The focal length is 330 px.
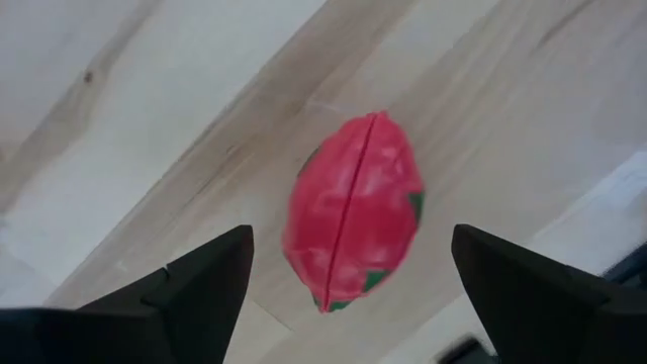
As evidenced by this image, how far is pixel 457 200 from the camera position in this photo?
0.149 metres

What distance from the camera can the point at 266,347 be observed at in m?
0.165

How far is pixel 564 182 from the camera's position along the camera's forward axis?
0.489 feet

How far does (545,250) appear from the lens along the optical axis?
0.519ft

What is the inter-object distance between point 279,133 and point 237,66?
31mm

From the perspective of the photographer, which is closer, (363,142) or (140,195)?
(363,142)

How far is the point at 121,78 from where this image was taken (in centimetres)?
12.7

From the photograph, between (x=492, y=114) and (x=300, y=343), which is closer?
(x=492, y=114)

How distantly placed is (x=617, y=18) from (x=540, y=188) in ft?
0.242

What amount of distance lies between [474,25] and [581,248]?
119 mm

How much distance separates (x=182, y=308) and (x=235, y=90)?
92 mm

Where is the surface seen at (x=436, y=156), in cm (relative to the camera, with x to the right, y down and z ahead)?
(4.8, -1.3, 14.2)

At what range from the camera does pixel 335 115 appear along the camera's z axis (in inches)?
5.34

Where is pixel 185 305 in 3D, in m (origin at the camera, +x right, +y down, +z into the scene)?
(-0.028, 0.024, 0.066)

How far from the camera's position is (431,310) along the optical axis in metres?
0.164

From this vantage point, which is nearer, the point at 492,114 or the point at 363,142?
the point at 363,142

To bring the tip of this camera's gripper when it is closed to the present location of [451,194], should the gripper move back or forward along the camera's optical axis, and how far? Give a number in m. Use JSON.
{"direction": "forward", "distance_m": 0.038}

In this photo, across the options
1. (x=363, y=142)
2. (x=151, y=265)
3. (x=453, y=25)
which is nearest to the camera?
(x=363, y=142)

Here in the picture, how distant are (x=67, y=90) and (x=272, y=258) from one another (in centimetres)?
10.8

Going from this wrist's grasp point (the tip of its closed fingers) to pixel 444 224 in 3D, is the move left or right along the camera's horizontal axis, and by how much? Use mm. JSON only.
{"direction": "right", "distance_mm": 45}

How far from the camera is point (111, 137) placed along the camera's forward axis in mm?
133

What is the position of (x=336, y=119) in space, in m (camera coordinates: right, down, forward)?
(0.004, -0.027, 0.136)

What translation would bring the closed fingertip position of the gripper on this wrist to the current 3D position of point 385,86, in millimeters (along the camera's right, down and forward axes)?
(14, -59, 24)

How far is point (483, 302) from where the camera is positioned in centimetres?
8.9

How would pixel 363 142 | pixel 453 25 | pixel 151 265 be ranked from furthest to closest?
1. pixel 151 265
2. pixel 453 25
3. pixel 363 142

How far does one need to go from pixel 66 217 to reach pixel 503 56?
0.198 m

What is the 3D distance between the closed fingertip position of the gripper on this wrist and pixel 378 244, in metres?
0.010
